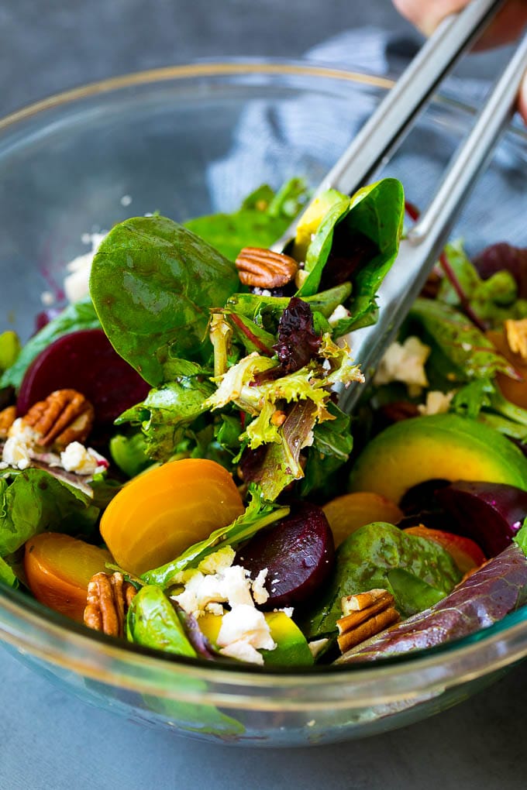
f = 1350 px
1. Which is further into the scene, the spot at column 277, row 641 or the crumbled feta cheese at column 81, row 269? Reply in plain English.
From the camera's viewpoint, the farther of the spot at column 277, row 641 and the crumbled feta cheese at column 81, row 269 is the crumbled feta cheese at column 81, row 269.
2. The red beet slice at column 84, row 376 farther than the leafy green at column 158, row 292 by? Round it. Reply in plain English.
Along the optical axis, the red beet slice at column 84, row 376 lies beyond the leafy green at column 158, row 292 by 7 cm.
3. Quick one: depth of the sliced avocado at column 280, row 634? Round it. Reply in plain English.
The range from the camera to the sliced avocado at column 280, row 634 is 43 cm.
